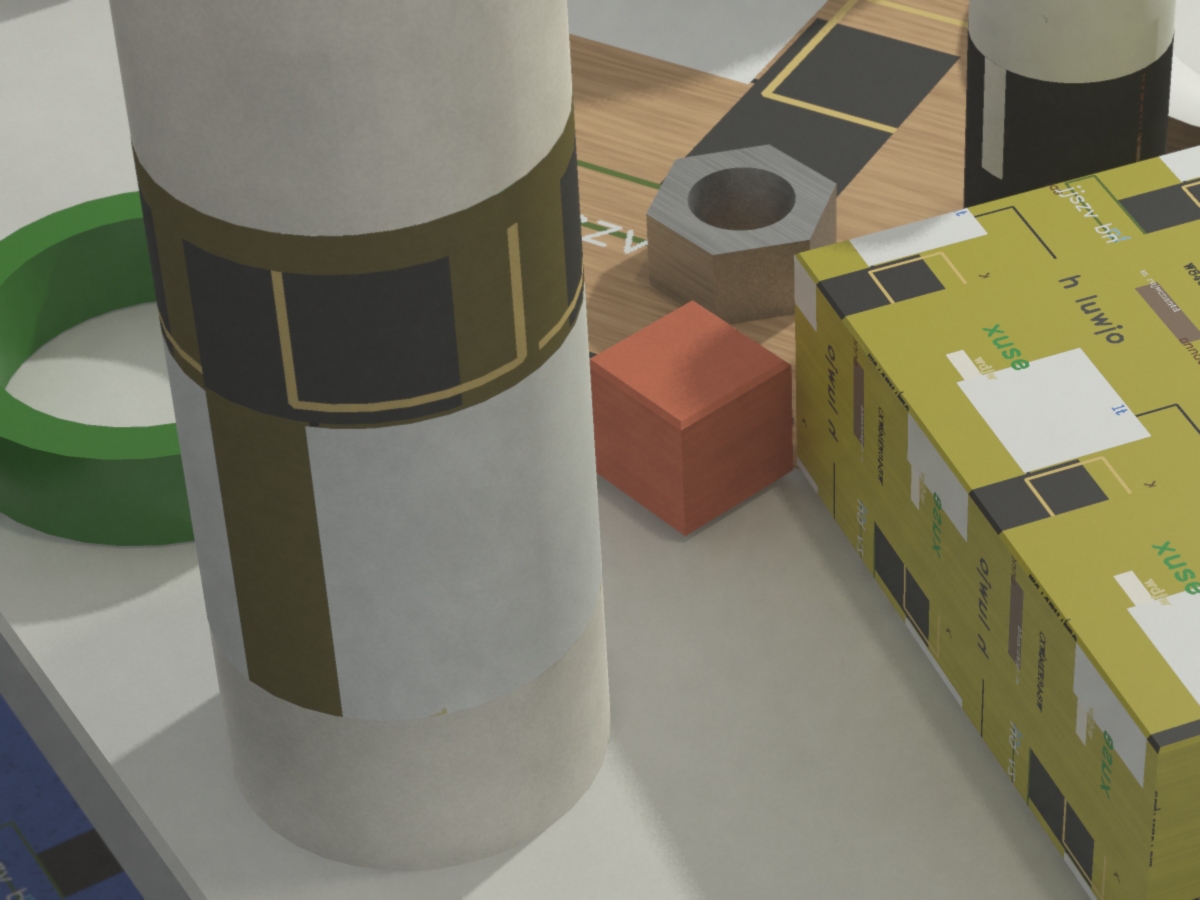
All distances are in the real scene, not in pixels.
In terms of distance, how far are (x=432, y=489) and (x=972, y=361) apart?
0.428 feet

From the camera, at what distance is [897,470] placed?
2.256ft

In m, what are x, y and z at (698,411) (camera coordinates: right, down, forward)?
(0.020, -0.008, 0.716)

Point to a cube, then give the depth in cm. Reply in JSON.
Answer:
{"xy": [691, 417], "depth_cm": 71.5}

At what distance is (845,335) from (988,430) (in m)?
0.044

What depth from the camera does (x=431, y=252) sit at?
1.882 feet

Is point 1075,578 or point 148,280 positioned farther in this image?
point 148,280

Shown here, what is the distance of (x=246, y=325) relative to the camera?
0.585 metres

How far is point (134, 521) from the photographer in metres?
0.735

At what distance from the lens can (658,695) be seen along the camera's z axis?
2.289 ft

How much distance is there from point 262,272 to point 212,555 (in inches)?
3.08

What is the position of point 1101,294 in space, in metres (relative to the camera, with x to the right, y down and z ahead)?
(0.100, -0.031, 0.697)

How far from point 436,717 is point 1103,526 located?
128 mm

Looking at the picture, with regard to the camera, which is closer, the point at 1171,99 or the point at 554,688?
the point at 554,688

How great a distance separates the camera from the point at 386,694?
0.634 metres

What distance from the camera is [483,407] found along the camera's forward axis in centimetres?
59.9

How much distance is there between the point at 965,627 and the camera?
2.211 feet

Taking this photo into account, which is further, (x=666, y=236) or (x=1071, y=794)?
(x=666, y=236)
